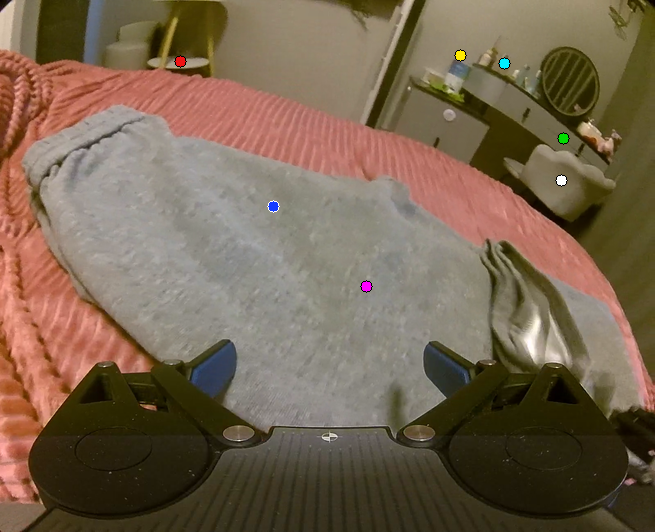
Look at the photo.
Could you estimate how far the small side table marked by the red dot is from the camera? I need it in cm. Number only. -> 125.0
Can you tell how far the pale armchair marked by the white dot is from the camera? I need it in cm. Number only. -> 105.7
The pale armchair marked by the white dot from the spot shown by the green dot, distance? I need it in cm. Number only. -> 30.9
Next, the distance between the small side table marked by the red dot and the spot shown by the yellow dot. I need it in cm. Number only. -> 151.8
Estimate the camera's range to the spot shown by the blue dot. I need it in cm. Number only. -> 23.9
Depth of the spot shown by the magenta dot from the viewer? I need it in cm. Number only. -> 21.7
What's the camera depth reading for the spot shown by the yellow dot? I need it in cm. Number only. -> 124.8
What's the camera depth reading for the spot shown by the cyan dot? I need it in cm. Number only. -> 115.1
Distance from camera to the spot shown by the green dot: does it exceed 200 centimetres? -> No
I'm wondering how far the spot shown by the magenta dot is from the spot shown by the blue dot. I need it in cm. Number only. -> 9.7
